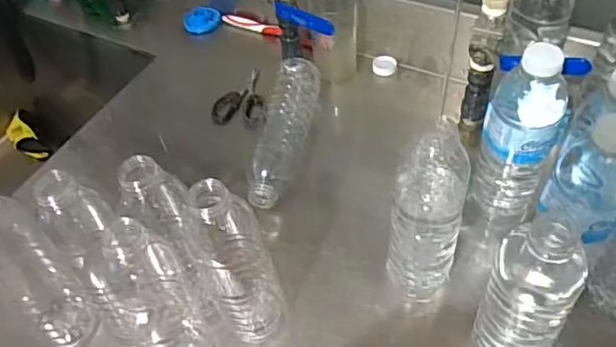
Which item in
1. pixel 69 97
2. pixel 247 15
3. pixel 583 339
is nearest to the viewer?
pixel 583 339

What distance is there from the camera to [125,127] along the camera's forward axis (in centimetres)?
76.6

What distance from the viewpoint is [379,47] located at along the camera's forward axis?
0.769m

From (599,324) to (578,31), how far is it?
0.326 meters

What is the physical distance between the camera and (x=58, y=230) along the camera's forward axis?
17.14 inches

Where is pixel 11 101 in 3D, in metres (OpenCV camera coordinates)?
(-0.650, -0.158, 1.236)

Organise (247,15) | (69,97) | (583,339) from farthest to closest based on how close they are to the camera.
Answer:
(69,97) > (247,15) > (583,339)

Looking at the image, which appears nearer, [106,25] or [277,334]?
[277,334]

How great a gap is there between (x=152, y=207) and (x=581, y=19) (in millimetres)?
545

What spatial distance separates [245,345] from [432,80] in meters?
0.424

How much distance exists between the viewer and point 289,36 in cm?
73.9

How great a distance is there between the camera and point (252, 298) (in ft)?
1.816

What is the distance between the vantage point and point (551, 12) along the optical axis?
573 millimetres

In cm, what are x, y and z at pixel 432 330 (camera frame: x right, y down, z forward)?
(12.0, 15.1, 54.6)

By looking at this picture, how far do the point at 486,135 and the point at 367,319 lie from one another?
210 millimetres

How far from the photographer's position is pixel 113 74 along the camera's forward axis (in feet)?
3.133

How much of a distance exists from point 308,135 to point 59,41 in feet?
1.748

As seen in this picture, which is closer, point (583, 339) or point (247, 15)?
point (583, 339)

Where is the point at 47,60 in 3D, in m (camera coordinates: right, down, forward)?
(-0.472, -0.204, 1.021)

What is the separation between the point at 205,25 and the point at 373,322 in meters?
0.547

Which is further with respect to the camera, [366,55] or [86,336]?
[366,55]

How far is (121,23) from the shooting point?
34.80 inches

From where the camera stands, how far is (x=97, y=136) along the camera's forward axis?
762mm
